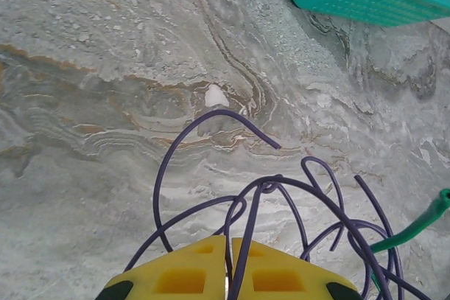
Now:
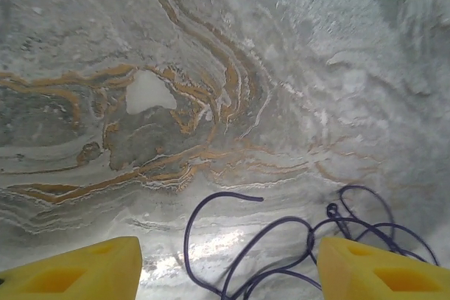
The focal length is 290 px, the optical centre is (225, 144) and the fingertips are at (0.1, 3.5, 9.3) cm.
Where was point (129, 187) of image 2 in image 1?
[206, 147]
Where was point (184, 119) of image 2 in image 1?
[233, 112]
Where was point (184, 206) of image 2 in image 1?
[233, 162]
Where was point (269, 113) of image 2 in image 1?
[276, 114]
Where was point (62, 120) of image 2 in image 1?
[176, 106]
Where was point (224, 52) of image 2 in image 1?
[251, 78]
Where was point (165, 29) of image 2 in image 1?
[222, 64]
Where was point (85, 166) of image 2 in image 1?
[186, 132]
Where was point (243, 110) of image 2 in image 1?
[262, 111]
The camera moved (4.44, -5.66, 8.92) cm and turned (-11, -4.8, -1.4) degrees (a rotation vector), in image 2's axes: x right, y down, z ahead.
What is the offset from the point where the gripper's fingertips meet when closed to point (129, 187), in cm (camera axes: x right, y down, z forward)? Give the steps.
Same point in image 1: (206, 147)
Lens distortion: small
Corrected for the turn = (206, 147) rotated by (11, 4.8, 1.4) degrees = (231, 91)
Parallax in x = 231 − 129 = 102 px
Pixels from centre = 231 − 225 = 6 px
Depth = (focal length × move right − pixels from centre × move ahead) ÷ parallax = (290 × 4.44 − 6 × 8.92) ÷ 102 = (1287.6 − 53.52) ÷ 102 = 1234.08 ÷ 102 = 12.1 cm
Right of the camera = (x − centre x) × depth ÷ focal length = (129 − 225) × 12.1 ÷ 290 = -4.0 cm
Down from the camera = (y − centre y) × depth ÷ focal length = (187 − 144) × 12.1 ÷ 290 = 1.8 cm
Offset = (right, down, depth) − fingertips = (-4.0, 1.8, 12.1) − (0.1, 3.5, 9.3) = (-4.1, -1.7, 2.8) cm
Between the fingers? no
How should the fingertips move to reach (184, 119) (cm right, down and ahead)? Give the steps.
Same point in image 1: (233, 112)
Lens distortion: small
Corrected for the turn = (233, 112) rotated by (11, 4.8, 1.4) degrees = (260, 54)
Parallax in x = 260 − 184 = 76 px
Pixels from centre = 260 − 225 = 35 px
Depth = (focal length × move right − pixels from centre × move ahead) ÷ parallax = (290 × 4.44 − 35 × 8.92) ÷ 76 = (1287.6 − 312.2) ÷ 76 = 975.4 ÷ 76 = 12.8 cm
Right of the camera = (x − centre x) × depth ÷ focal length = (184 − 225) × 12.8 ÷ 290 = -1.8 cm
Down from the camera = (y − centre y) × depth ÷ focal length = (119 − 144) × 12.8 ÷ 290 = -1.1 cm
Offset = (right, down, depth) − fingertips = (-1.8, -1.1, 12.8) − (0.1, 3.5, 9.3) = (-1.9, -4.6, 3.5) cm
Between the fingers? no
